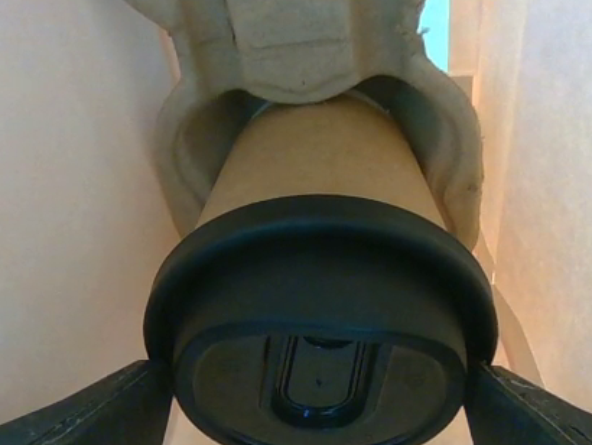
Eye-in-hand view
Query: Should the pulp carrier at pixel column 292, row 19 go down or up in the frame in order to reach the takeout coffee at pixel column 318, row 294?
Result: Down
Query: To be at the takeout coffee at pixel column 318, row 294, must the pulp carrier at pixel column 292, row 19 go farther from the camera or closer to it?
Result: Closer
